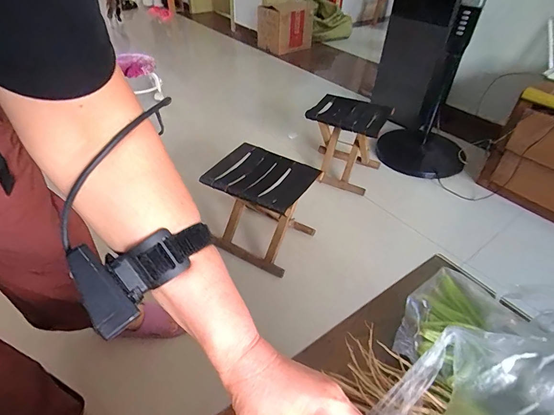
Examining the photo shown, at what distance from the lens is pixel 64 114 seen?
23.7 cm

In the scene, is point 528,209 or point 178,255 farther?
point 528,209

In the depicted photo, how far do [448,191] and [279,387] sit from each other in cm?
155.0

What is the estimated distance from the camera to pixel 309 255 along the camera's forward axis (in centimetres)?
128.9

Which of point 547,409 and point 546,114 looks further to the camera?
point 546,114

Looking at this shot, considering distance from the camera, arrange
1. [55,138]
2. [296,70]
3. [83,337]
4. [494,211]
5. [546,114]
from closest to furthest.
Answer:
[55,138]
[83,337]
[546,114]
[494,211]
[296,70]

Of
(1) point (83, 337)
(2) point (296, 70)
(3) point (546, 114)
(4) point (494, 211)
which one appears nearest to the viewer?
(1) point (83, 337)

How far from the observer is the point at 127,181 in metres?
0.260

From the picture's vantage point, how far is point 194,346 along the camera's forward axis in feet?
3.216

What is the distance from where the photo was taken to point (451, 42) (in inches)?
59.93

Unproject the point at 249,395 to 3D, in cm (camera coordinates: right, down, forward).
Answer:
(-1.9, 13.3, 24.7)

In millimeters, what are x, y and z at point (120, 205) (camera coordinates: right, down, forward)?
(-116, -2, 260)

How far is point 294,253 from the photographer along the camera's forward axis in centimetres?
129.7

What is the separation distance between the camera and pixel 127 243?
0.265 m

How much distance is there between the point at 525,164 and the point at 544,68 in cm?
67.5

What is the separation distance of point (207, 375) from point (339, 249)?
64.5cm

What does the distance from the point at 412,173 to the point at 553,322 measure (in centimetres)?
128.4

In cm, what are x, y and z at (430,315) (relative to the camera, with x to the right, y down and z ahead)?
(18.1, 12.8, 41.2)

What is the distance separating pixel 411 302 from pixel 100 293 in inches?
14.02

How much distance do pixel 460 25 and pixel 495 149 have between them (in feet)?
2.123

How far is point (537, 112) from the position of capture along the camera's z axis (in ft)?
4.493

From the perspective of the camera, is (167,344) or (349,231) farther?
(349,231)

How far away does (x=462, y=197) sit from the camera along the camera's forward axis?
1.558 metres
